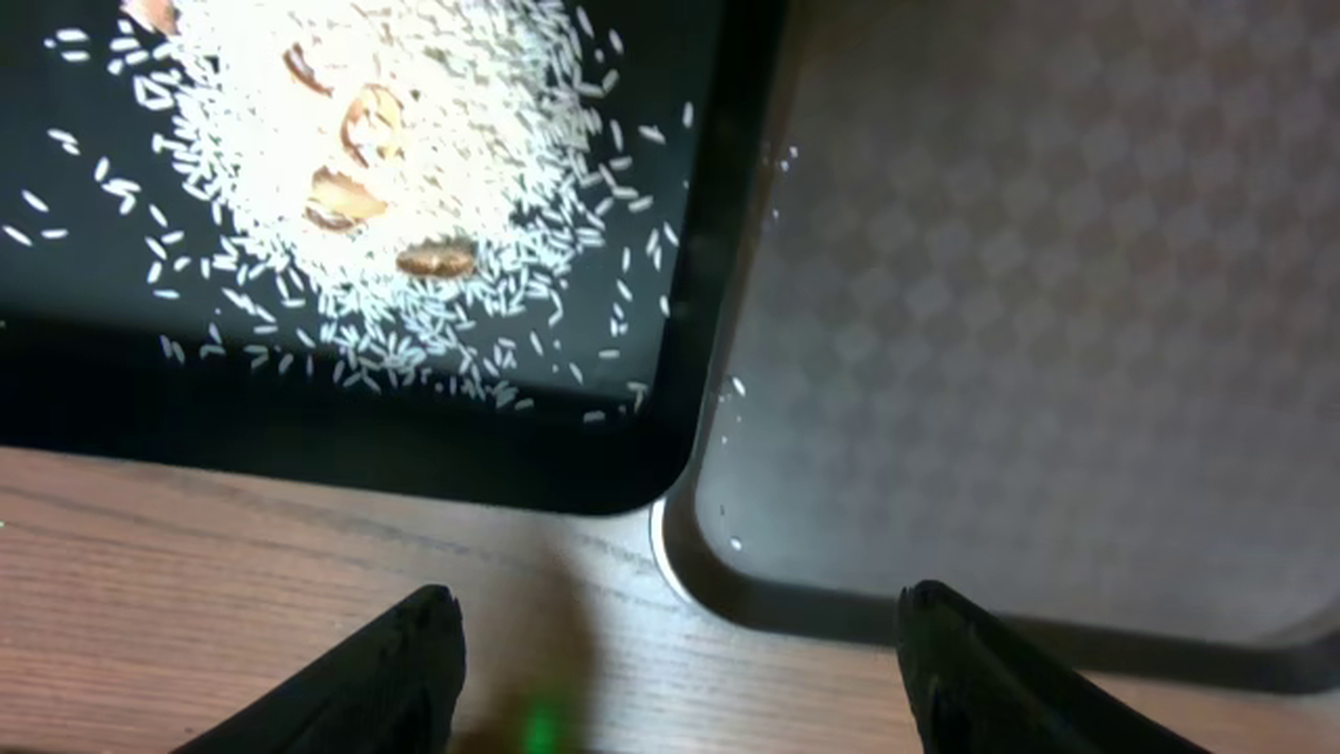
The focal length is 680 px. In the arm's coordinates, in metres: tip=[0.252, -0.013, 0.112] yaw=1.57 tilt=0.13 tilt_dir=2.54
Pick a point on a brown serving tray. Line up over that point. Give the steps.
Brown serving tray: pixel (1006, 315)
Spot straight below the gripper: (645, 352)
Offset right in the image ≈ 0.112 m
Offset up in the image ≈ 0.011 m
Image right, in the arm's axes = (cos(yaw), sin(yaw)) = (cos(1.57), sin(1.57)) = (0.001, 1.000)
Image up, in the arm's axes = (-sin(yaw), cos(yaw)) = (-1.000, 0.001)
Move = offset right × image right + offset up × image up = 0.112 × (0.001, 1.000) + 0.011 × (-1.000, 0.001) = (-0.011, 0.112) m
Goal = tip + move = (0.252, -0.013) + (-0.011, 0.112) = (0.241, 0.099) m
Distance to move = √((-0.011)² + 0.112²) = 0.113 m
Already lined up (within 0.02 m)? 0.113 ≥ 0.02, so no
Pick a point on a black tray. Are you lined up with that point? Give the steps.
Black tray: pixel (336, 451)
Spot straight below the gripper: (645, 352)
Offset right in the image ≈ -0.086 m
Offset up in the image ≈ -0.019 m
Image right, in the arm's axes = (cos(yaw), sin(yaw)) = (cos(1.57), sin(1.57)) = (0.001, 1.000)
Image up, in the arm's axes = (-sin(yaw), cos(yaw)) = (-1.000, 0.001)
Move = offset right × image right + offset up × image up = -0.086 × (0.001, 1.000) + (-0.019) × (-1.000, 0.001) = (0.019, -0.086) m
Goal = tip + move = (0.252, -0.013) + (0.019, -0.086) = (0.271, -0.099) m
Distance to move = √(0.019² + (-0.086)²) = 0.088 m
Lined up (within 0.02 m)? 0.088 ≥ 0.02, so no
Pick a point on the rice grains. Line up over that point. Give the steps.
Rice grains: pixel (377, 168)
Spot straight below the gripper: (645, 352)
Offset right in the image ≈ -0.071 m
Offset up in the image ≈ 0.054 m
Image right, in the arm's axes = (cos(yaw), sin(yaw)) = (cos(1.57), sin(1.57)) = (0.001, 1.000)
Image up, in the arm's axes = (-sin(yaw), cos(yaw)) = (-1.000, 0.001)
Move = offset right × image right + offset up × image up = -0.071 × (0.001, 1.000) + 0.054 × (-1.000, 0.001) = (-0.054, -0.071) m
Goal = tip + move = (0.252, -0.013) + (-0.054, -0.071) = (0.198, -0.084) m
Distance to move = √((-0.054)² + (-0.071)²) = 0.089 m
Already lined up (within 0.02 m)? 0.089 ≥ 0.02, so no
